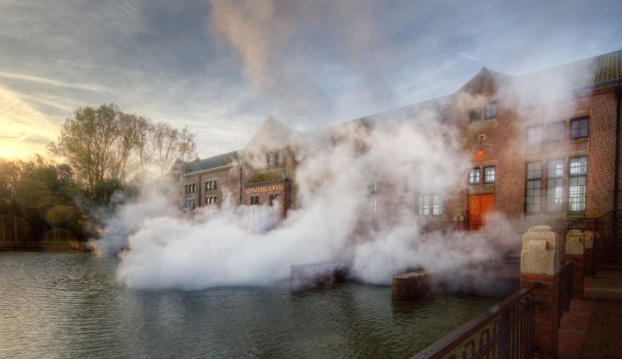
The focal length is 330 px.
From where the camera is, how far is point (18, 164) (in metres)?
41.3

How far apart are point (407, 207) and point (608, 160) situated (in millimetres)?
9661

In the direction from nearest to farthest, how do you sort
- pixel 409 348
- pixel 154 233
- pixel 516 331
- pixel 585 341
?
pixel 516 331 → pixel 585 341 → pixel 409 348 → pixel 154 233

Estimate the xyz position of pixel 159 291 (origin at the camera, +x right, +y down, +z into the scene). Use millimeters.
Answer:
(-6092, 4541, 13524)

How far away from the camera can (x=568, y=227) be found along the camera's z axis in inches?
547

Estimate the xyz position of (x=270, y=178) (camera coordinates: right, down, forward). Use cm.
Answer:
(-353, -7, 2902)

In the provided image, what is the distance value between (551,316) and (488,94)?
16.9 m

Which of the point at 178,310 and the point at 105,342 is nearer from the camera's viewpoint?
the point at 105,342

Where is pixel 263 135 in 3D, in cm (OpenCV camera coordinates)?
(-430, -407, 3037)

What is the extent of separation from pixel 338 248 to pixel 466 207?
25.4 ft

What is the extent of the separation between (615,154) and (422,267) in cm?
996

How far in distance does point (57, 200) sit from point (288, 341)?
40.4 m

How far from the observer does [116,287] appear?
14666mm

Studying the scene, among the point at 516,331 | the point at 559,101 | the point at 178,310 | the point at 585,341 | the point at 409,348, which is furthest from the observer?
the point at 559,101

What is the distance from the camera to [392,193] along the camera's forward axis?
799 inches

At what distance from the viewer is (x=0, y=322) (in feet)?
32.7

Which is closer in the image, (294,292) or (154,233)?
(294,292)

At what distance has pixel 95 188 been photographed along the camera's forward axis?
34.1m

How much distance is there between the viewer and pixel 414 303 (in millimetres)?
10583

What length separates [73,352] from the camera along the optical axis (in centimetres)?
766

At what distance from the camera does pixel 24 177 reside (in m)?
37.9

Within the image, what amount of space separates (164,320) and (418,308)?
24.8ft

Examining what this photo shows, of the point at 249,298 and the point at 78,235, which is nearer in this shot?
the point at 249,298
